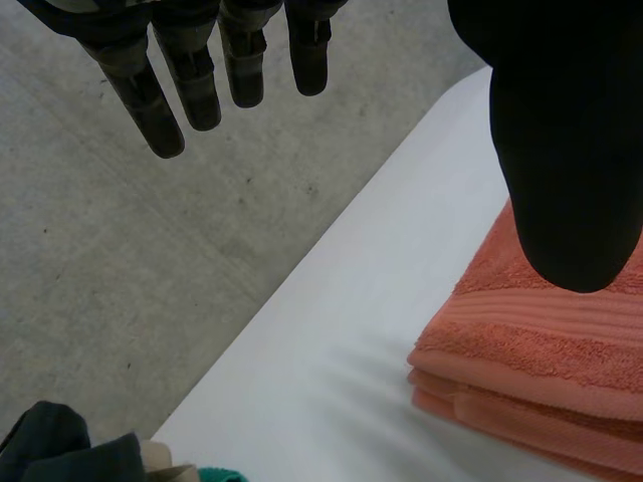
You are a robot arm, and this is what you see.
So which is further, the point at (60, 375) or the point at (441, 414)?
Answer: the point at (60, 375)
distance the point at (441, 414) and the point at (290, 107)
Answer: 61.6 cm
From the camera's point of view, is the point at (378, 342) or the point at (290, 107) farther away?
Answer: the point at (290, 107)
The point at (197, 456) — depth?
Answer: 44.2 cm
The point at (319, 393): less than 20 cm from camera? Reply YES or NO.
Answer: NO
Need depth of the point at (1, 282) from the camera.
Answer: 52.7 cm
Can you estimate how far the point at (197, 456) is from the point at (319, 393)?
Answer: 18.9 cm
